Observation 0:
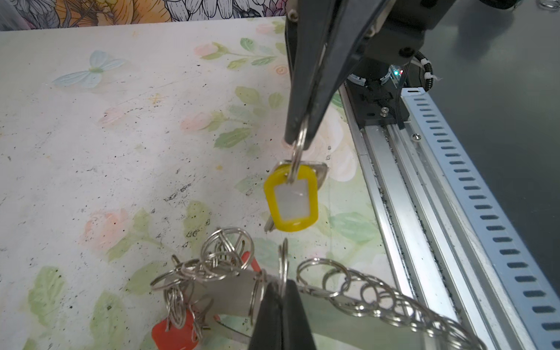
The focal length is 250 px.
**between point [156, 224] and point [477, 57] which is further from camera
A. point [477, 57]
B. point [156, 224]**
A. point [477, 57]

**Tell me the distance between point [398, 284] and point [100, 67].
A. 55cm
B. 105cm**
A. 55cm

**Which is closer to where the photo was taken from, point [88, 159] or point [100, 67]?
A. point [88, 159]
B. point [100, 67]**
A. point [88, 159]

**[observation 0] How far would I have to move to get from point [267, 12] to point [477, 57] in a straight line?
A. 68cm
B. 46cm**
B. 46cm

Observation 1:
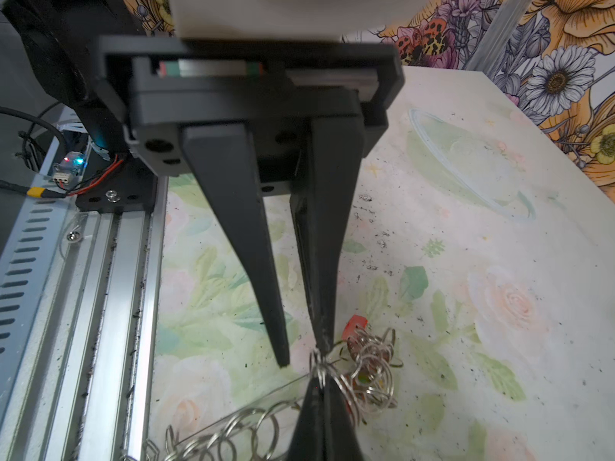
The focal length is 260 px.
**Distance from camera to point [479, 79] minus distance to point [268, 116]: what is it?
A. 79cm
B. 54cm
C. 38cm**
B. 54cm

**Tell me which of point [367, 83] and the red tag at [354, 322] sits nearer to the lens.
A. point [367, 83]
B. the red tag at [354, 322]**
A. point [367, 83]

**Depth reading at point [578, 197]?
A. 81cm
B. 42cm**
B. 42cm

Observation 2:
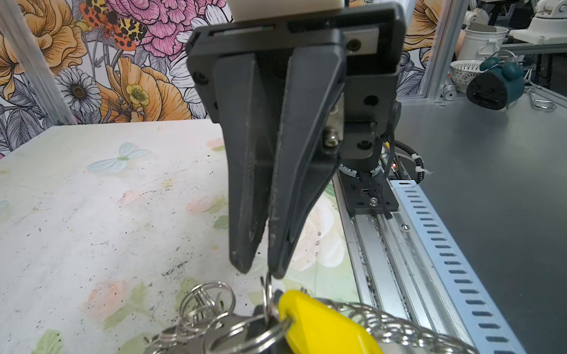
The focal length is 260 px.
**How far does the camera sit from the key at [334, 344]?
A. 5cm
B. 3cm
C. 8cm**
C. 8cm

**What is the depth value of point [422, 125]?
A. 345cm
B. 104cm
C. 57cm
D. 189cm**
C. 57cm

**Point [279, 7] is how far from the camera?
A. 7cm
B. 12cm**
B. 12cm

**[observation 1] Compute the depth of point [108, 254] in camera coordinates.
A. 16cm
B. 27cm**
B. 27cm

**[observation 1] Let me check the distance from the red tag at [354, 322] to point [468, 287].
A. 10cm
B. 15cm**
B. 15cm

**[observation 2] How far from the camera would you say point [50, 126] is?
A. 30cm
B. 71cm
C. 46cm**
B. 71cm

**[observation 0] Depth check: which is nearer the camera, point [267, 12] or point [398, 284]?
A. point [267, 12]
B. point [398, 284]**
B. point [398, 284]

